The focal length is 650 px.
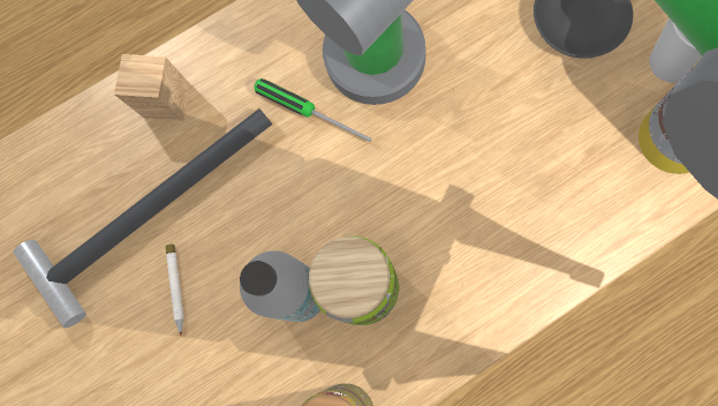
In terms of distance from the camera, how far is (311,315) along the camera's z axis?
29.05 inches

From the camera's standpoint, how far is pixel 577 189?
759mm

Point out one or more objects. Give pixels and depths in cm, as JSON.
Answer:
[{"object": "bowl", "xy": [583, 13], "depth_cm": 80.0}, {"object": "screwdriver", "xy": [295, 103], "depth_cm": 79.7}, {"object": "block", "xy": [152, 87], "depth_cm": 75.6}, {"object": "hammer", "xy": [127, 223], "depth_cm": 78.3}]

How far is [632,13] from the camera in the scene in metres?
0.767

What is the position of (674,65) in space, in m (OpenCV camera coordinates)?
(0.364, -0.159, 0.724)

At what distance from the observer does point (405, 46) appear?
30.80 inches

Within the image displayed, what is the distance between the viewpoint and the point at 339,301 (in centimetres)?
62.4

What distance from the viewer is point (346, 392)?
0.636 meters

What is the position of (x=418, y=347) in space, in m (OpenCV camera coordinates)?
(0.068, 0.164, 0.741)

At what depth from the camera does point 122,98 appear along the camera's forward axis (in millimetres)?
770

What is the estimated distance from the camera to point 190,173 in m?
0.787

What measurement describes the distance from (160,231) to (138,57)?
0.205 m
